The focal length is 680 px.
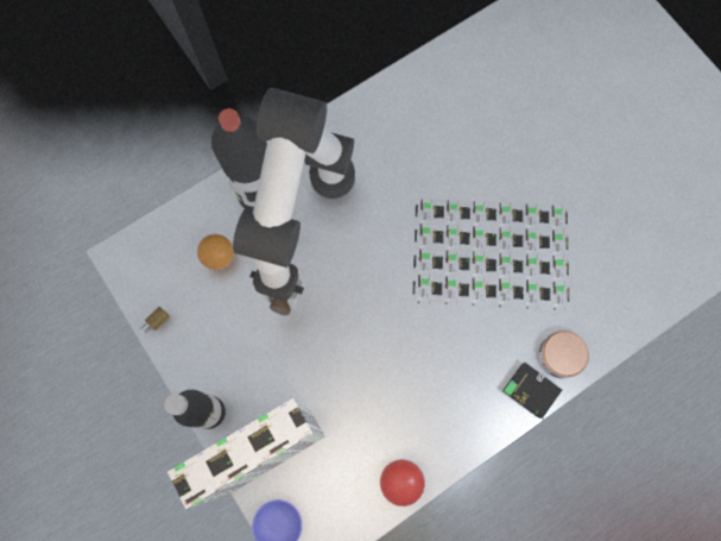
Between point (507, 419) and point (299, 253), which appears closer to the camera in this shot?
point (507, 419)

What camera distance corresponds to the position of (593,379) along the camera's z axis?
124.2 cm

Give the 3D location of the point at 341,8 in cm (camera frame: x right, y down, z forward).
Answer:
(-7.1, -97.3, 253.4)

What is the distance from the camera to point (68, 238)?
7.592ft

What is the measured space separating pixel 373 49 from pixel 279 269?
1719 millimetres

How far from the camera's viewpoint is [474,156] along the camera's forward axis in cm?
135.6

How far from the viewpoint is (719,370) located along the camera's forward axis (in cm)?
218.7

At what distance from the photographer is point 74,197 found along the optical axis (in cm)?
235.1

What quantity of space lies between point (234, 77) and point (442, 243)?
145.7cm

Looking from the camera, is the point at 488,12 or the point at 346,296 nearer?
the point at 346,296

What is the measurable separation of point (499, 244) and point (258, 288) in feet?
1.647

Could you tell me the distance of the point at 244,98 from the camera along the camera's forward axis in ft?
8.017

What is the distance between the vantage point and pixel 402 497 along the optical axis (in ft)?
3.704

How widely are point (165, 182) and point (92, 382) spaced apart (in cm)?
71.1

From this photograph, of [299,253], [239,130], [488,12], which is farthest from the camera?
[488,12]

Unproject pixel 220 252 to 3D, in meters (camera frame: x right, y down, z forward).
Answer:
(-0.257, -0.033, 1.247)

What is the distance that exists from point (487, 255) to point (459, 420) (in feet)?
1.040

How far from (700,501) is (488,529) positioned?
2.171ft

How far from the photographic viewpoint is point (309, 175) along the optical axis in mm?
1314

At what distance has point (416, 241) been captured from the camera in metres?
1.311

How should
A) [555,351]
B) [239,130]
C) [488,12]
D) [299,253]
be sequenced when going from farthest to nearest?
[488,12]
[299,253]
[555,351]
[239,130]

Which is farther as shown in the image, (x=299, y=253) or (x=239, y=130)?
(x=299, y=253)

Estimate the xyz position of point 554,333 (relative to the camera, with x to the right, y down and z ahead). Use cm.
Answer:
(35.2, 11.4, 123.2)
